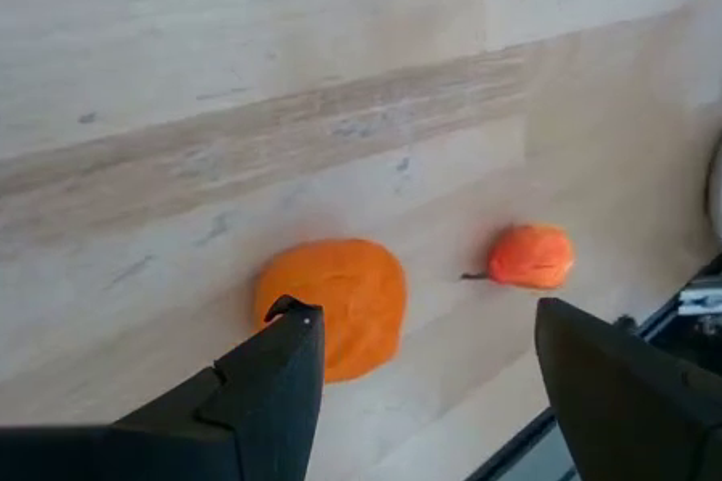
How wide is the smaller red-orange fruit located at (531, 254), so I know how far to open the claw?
2.4 centimetres
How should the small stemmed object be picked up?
Grip it gently around its rounded body rather than by the thin stem.
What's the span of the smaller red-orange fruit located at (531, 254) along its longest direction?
3.5 centimetres
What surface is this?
Light wood tabletop
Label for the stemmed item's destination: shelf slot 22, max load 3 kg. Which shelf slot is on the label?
Slot 22
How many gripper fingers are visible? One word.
Two
